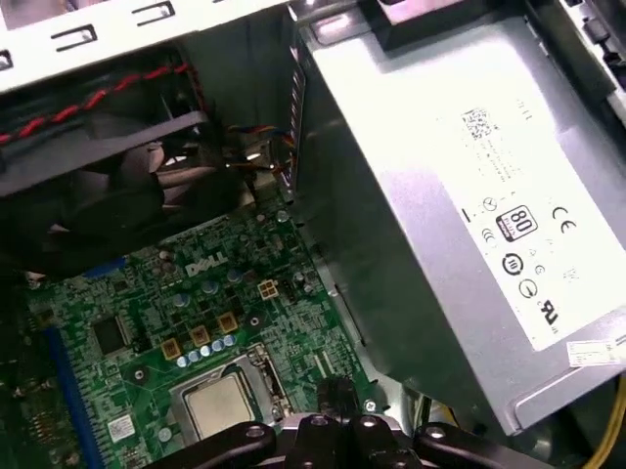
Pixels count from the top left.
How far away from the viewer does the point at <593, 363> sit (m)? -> 0.109m
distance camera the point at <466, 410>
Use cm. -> 12.3cm
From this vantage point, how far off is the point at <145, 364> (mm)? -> 227mm
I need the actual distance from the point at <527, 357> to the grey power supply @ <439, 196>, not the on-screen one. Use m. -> 0.052m
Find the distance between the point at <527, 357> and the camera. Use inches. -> 4.2in
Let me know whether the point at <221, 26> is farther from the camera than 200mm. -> No
